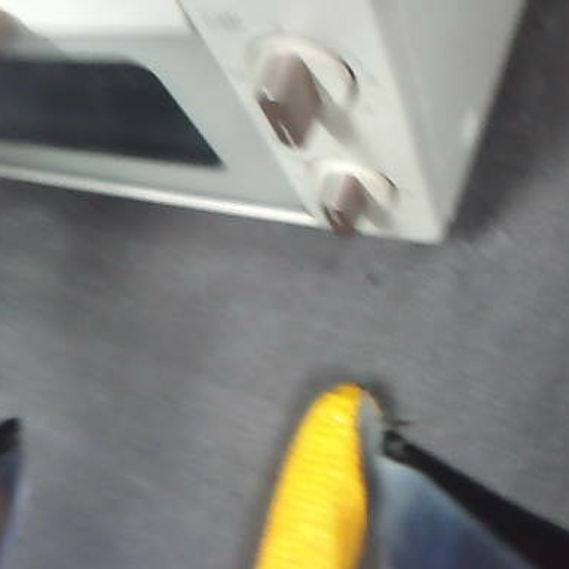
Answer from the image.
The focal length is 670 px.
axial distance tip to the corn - 11.7 centimeters
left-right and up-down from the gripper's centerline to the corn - 4.9 centimeters right; 12.1 centimeters down
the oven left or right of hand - left
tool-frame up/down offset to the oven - 7.4 centimeters up
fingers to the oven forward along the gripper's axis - 14.2 centimeters
